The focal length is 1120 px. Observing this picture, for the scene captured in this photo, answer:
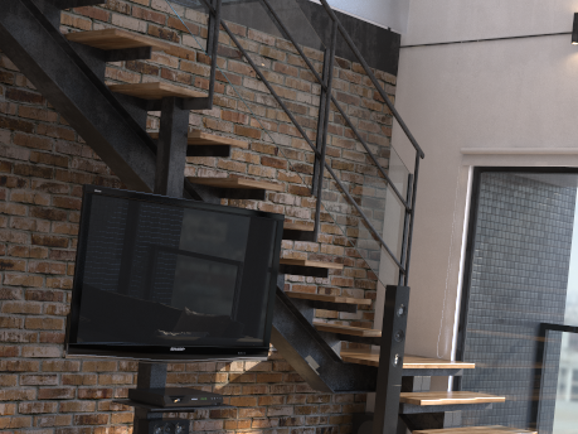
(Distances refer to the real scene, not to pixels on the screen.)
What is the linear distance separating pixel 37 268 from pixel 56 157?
0.58 metres

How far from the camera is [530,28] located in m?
7.17

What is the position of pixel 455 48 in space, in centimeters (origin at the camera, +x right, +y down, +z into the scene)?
(112, -113, 758)

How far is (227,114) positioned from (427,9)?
1.82 metres

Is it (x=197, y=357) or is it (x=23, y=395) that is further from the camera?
(x=23, y=395)

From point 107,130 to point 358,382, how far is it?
2395mm

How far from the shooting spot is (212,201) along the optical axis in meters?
6.05

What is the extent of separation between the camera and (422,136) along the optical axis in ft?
25.3

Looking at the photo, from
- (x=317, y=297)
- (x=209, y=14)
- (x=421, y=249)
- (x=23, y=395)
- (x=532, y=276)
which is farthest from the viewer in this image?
(x=421, y=249)

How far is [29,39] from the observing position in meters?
5.36

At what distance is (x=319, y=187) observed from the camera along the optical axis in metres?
5.94

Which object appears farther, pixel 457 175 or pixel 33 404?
pixel 457 175

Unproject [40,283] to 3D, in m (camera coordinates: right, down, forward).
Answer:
(-1.27, 0.35, 5.96)

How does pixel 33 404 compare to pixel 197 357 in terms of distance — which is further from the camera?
pixel 33 404

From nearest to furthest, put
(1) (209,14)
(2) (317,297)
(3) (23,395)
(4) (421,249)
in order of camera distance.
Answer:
(1) (209,14)
(3) (23,395)
(2) (317,297)
(4) (421,249)

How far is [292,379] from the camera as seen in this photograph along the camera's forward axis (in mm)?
7279

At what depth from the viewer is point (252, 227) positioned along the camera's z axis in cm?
568

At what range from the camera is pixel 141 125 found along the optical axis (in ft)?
18.7

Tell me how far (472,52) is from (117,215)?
3268mm

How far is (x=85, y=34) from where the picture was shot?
5314 millimetres

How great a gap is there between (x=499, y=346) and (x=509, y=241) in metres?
0.69

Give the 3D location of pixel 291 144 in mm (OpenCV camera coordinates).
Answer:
(18, -369, 5843)

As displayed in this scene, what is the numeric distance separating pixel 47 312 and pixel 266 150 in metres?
1.79
